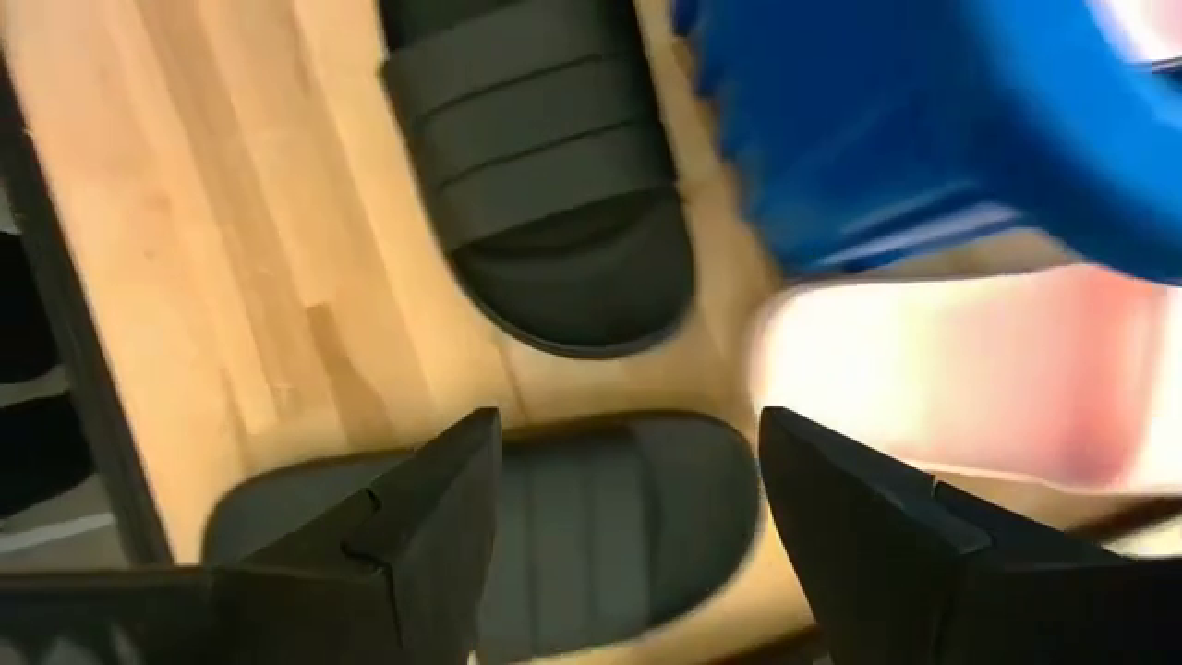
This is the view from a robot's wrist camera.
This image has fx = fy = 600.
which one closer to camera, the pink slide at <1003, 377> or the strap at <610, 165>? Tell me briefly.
Looks like the strap.
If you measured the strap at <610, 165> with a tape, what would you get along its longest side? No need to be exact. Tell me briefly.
I'd put the strap at <610, 165> at 98 mm.
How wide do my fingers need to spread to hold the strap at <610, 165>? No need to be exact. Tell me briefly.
24 mm
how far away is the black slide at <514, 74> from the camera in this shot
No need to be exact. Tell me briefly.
Roughly 223 mm.
